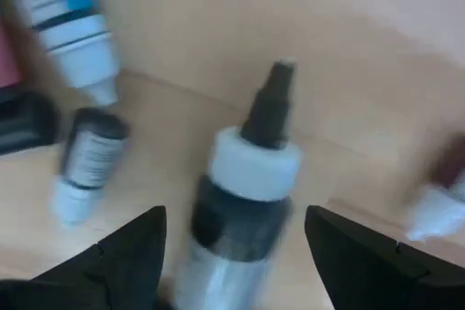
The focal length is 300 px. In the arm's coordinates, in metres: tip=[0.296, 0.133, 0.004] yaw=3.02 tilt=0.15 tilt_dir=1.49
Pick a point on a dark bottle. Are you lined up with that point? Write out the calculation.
Dark bottle: at (236, 214)
Where the gripper would land: (236, 216)
Offset right in the picture: about -0.001 m
Offset up in the picture: about 0.010 m
Picture right, in the arm's axes = (cos(yaw), sin(yaw)) = (cos(3.02), sin(3.02)) = (-0.993, 0.121)
Picture up, in the arm's axes = (-sin(yaw), cos(yaw)) = (-0.121, -0.993)
Move = offset right * picture right + offset up * picture up = -0.001 * (-0.993, 0.121) + 0.010 * (-0.121, -0.993) = (0.000, -0.010) m
Target = tip + move = (0.296, 0.133) + (0.000, -0.010) = (0.296, 0.123) m
Distance to move = sqrt(0.000^2 + (-0.010)^2) = 0.010 m
Lined up (within 0.02 m)? 0.010 < 0.02, so yes
